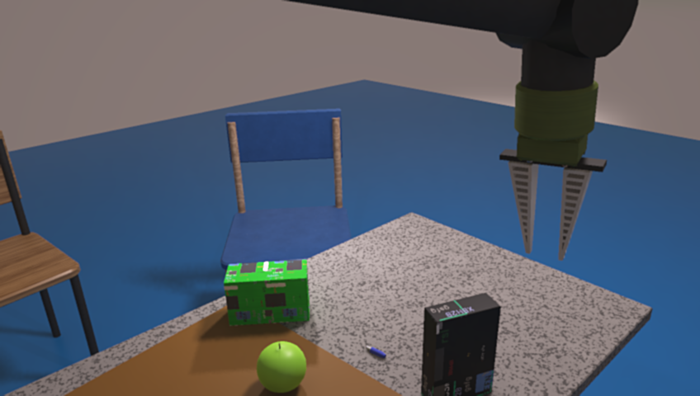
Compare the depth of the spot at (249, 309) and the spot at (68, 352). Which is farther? The spot at (68, 352).
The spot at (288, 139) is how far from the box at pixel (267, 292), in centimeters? 109 cm.
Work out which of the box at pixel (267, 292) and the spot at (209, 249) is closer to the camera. The box at pixel (267, 292).
